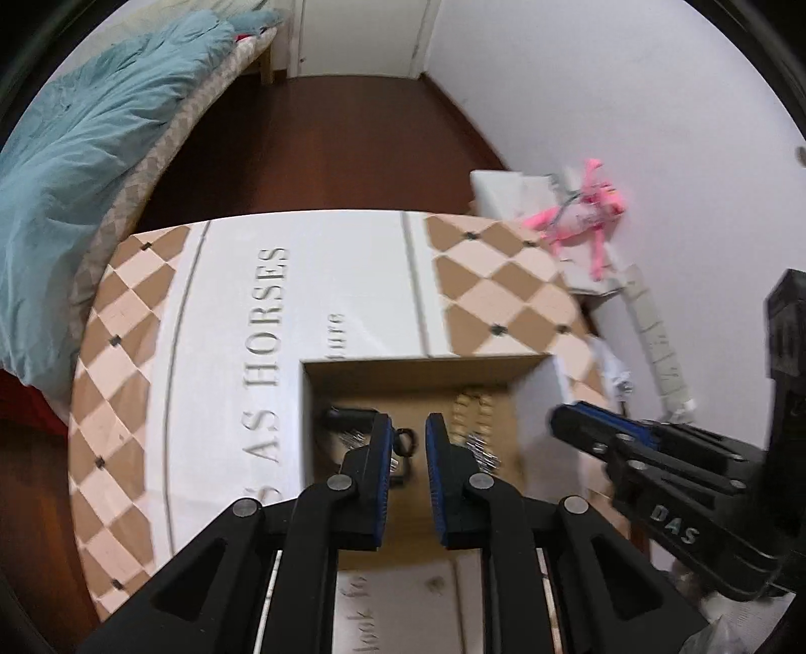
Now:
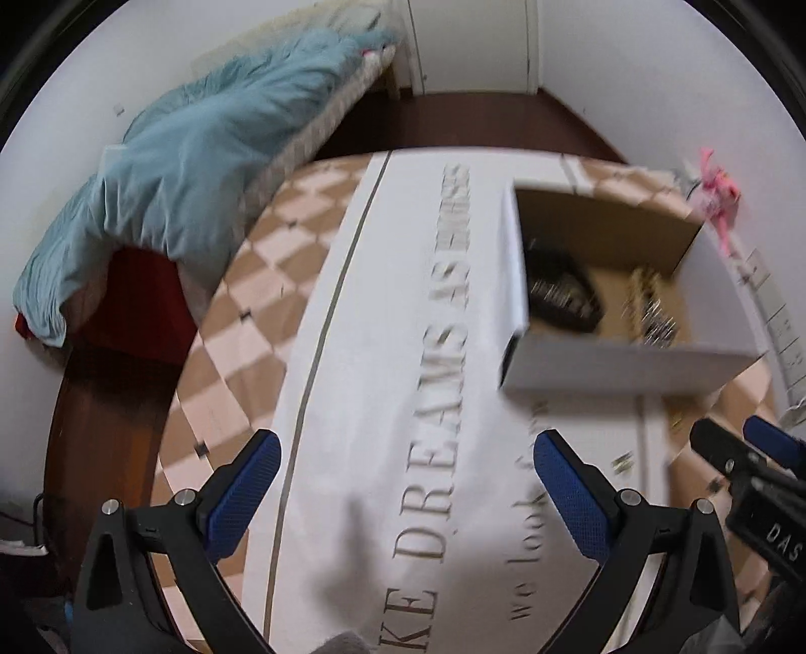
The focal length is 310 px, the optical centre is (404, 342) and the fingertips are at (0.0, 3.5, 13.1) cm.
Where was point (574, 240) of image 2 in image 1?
[386, 381]
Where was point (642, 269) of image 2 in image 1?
[470, 394]
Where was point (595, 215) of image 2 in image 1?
[412, 365]
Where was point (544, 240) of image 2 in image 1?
[349, 390]
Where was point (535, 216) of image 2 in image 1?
[336, 372]
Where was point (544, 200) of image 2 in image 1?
[343, 365]
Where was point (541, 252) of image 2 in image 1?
[340, 418]
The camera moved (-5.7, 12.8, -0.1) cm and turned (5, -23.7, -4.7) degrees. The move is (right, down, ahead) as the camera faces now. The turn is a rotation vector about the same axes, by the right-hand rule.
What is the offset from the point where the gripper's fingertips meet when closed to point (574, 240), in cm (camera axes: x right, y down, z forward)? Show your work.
In image 1: (386, 381)
Lens distortion: too large to triangulate
Depth by eye ≈ 20.4 cm
Right of the camera ≈ 13.1 cm
Down from the camera ≈ -7.9 cm
From the fingertips = (right, down, depth) − fingertips = (13.1, -7.9, 20.4) − (0.0, 3.5, 13.1) = (13.1, -11.4, 7.3) cm
Between the fingers? no
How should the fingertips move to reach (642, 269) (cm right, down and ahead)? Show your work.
In image 1: (470, 394)
Lens distortion: too large to triangulate
Depth by eye ≈ 20.2 cm
Right of the camera ≈ 20.4 cm
Down from the camera ≈ -6.2 cm
From the fingertips = (right, down, depth) − fingertips = (20.4, -6.2, 20.2) − (0.0, 3.5, 13.1) = (20.4, -9.7, 7.1) cm
Between the fingers? no
